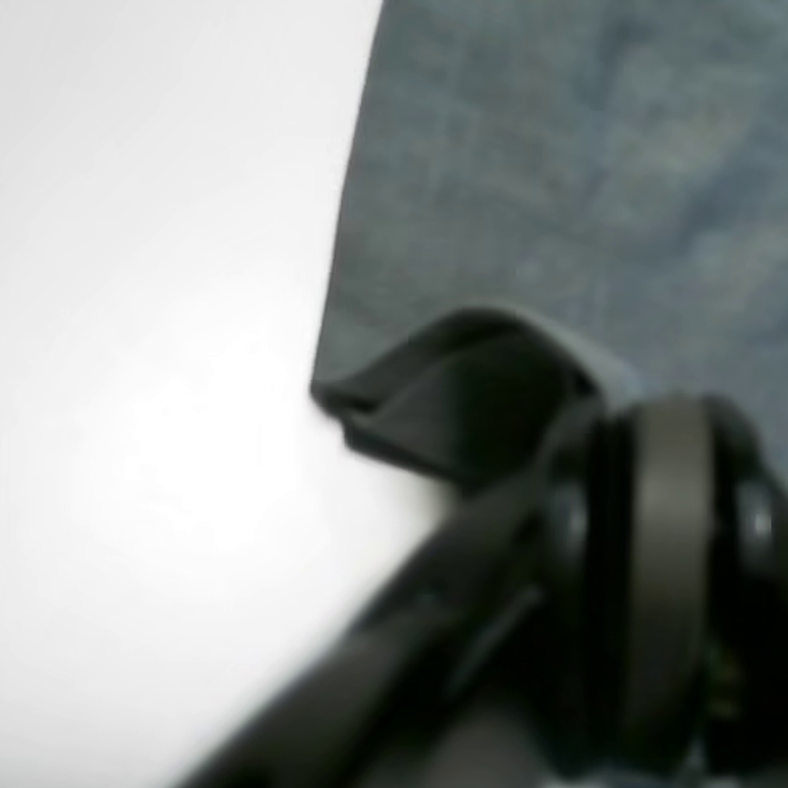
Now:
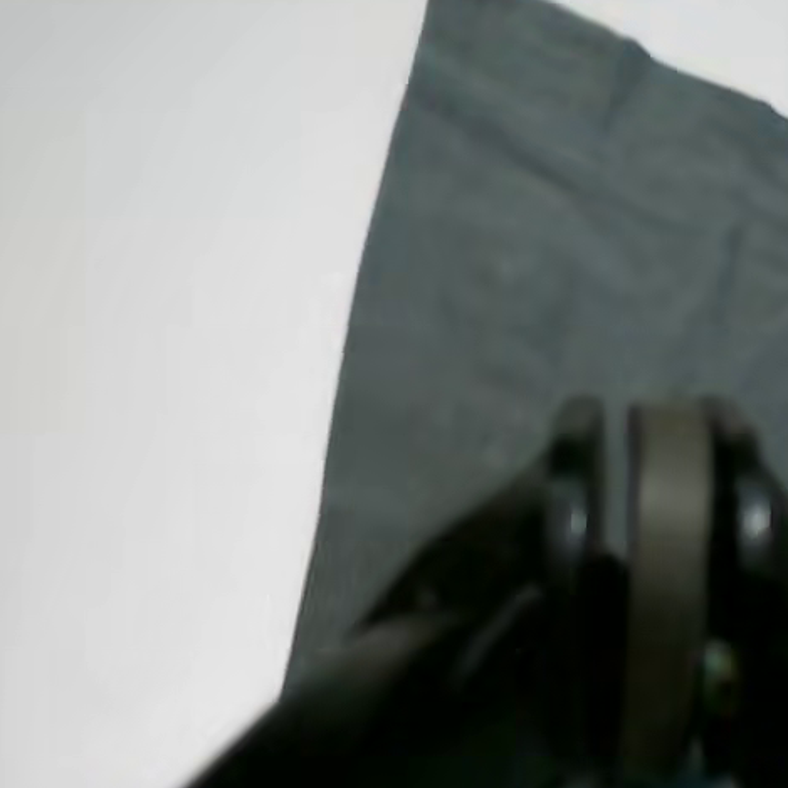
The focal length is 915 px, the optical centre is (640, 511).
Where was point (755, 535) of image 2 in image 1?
on the gripper
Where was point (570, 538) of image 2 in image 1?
on the gripper
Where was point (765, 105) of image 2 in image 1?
out of view
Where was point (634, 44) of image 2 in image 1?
out of view
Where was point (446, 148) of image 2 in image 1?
out of view
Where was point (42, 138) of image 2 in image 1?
out of view
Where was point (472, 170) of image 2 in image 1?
out of view
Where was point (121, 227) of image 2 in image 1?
out of view
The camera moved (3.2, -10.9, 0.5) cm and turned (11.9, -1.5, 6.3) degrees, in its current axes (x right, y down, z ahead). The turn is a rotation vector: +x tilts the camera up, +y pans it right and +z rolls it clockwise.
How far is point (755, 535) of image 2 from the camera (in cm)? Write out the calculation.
Match in image 1: it moves with the camera, so can't triangulate
Depth: about 9.5 cm
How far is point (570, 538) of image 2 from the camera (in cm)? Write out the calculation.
Match in image 1: it moves with the camera, so can't triangulate
Depth: about 9.7 cm
